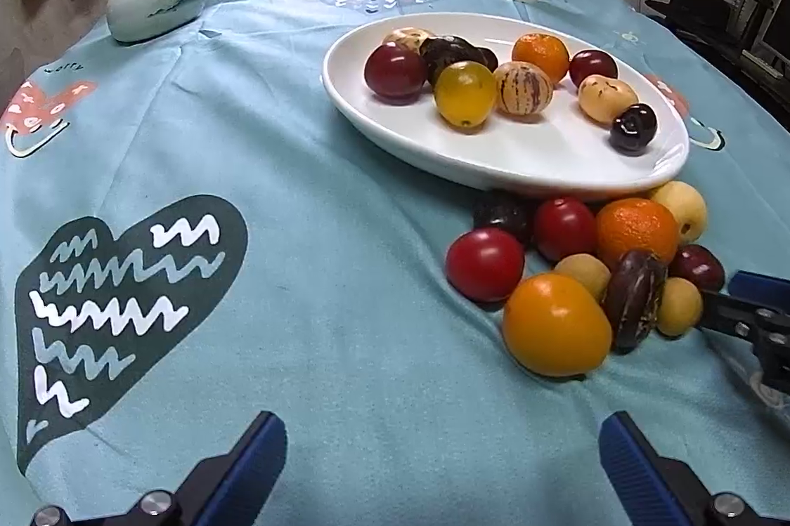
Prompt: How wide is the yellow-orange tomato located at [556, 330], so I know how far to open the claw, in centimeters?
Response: approximately 3.7 cm

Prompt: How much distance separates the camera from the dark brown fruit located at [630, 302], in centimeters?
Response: approximately 15.4 cm

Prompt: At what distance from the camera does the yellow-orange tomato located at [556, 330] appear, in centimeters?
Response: approximately 14.7 cm

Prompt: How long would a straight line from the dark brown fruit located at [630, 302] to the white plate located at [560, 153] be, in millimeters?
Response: approximately 137 mm

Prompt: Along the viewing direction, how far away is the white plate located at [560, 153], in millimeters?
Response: approximately 255 mm

